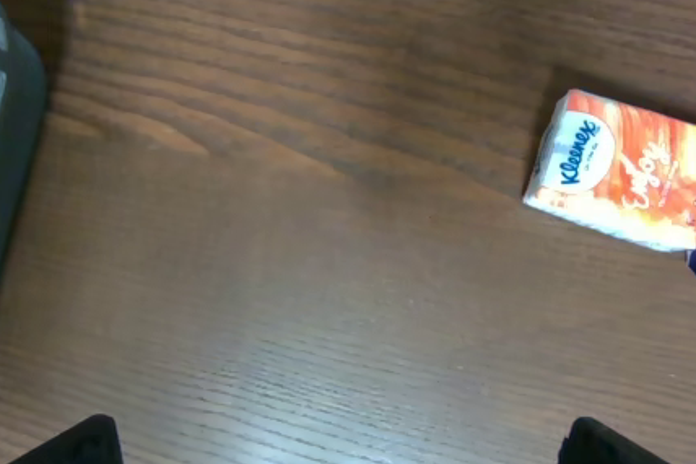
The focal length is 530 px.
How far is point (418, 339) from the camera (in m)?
0.269
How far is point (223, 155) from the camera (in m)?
0.280
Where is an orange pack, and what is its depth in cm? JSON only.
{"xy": [631, 163], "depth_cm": 22.9}
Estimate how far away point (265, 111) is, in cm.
27.7
